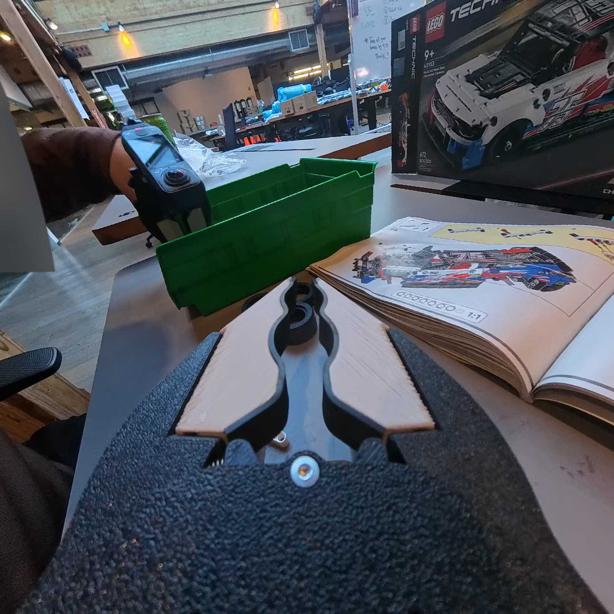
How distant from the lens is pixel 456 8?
1.278ft

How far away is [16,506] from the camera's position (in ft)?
0.704

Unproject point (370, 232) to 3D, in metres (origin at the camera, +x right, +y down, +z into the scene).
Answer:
(0.102, -0.118, 0.410)

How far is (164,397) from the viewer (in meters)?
0.071

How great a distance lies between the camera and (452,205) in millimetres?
419

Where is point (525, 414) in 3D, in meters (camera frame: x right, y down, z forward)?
(0.137, 0.067, 0.161)

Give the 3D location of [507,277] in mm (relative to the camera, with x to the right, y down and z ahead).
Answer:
(166, -25, 213)

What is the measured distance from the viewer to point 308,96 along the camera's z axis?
263.8 cm

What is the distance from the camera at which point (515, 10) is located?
337 millimetres

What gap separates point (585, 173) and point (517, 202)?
0.072m

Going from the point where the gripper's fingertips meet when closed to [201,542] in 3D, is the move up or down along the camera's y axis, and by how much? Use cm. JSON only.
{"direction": "down", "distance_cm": 5.3}

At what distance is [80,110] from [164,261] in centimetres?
560.1

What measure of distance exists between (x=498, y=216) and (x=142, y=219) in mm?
477

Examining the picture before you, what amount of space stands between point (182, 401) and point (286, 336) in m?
0.050

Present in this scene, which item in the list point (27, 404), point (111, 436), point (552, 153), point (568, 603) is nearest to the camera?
point (568, 603)

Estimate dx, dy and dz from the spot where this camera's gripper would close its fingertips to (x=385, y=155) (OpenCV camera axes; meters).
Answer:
(0.221, -0.410, 0.567)

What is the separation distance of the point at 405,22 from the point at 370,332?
2.137 feet

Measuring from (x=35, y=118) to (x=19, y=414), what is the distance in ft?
23.200

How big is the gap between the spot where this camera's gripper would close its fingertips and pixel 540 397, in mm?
158

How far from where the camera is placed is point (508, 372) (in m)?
0.166

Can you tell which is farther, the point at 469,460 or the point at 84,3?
the point at 84,3

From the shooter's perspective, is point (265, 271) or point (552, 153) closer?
point (265, 271)

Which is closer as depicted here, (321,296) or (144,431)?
(144,431)

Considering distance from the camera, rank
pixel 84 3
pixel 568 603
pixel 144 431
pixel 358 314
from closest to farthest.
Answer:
pixel 568 603 < pixel 144 431 < pixel 358 314 < pixel 84 3

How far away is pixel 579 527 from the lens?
0.394 ft

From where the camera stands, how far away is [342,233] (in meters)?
0.358

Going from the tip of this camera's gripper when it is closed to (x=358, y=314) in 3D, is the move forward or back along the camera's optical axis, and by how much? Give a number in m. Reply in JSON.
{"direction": "back", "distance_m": 0.047}
